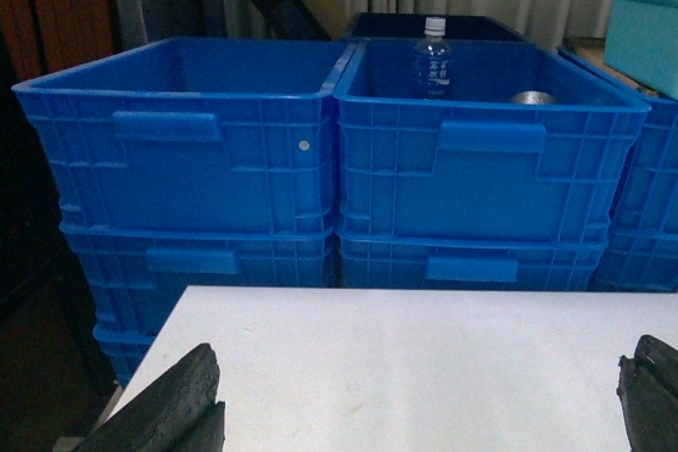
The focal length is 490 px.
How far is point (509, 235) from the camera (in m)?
0.558
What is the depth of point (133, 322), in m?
0.626
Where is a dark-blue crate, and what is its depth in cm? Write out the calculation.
Pixel: (472, 166)
Endpoints: (340, 134), (630, 147)
Apparent size = √((630 - 340)² + (147 - 134)²) = 290 px
True size ≈ 29.9 cm
Distance from the camera = focal length × true size / apparent size = 490 × 29.9 / 290 = 50.5 cm
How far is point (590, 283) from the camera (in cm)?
64.4
